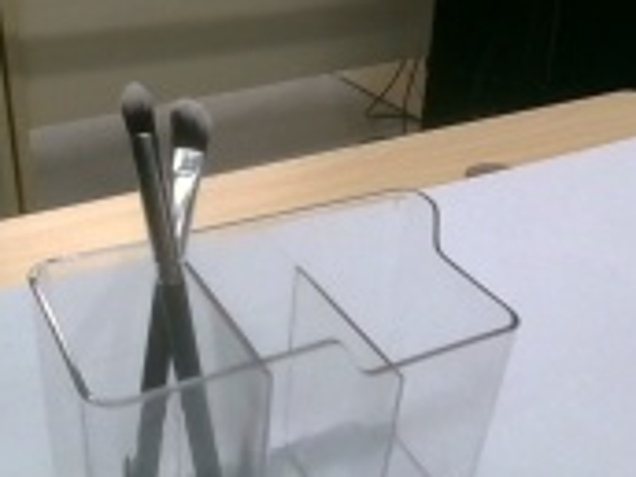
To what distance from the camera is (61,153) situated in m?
1.822

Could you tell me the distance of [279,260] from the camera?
0.252 metres

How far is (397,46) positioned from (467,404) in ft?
6.005

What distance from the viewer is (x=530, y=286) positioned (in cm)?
40.9

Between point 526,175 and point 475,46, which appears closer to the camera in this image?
point 526,175

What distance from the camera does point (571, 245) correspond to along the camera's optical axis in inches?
17.62

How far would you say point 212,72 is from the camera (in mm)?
1702

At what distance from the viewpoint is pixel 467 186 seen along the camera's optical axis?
49.8 centimetres

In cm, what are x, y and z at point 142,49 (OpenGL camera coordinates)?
(-35.2, 37.7, -158.0)

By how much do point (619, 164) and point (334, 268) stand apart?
1.133 feet

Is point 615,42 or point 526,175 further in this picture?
point 615,42

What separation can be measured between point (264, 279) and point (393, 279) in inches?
1.96

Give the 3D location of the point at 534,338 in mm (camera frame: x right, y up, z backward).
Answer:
(98, -45, -373)

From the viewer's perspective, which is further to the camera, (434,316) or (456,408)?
(434,316)

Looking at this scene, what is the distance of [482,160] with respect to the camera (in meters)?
0.580

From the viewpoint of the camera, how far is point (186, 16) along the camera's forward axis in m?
1.603

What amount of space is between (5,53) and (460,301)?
53.10 inches
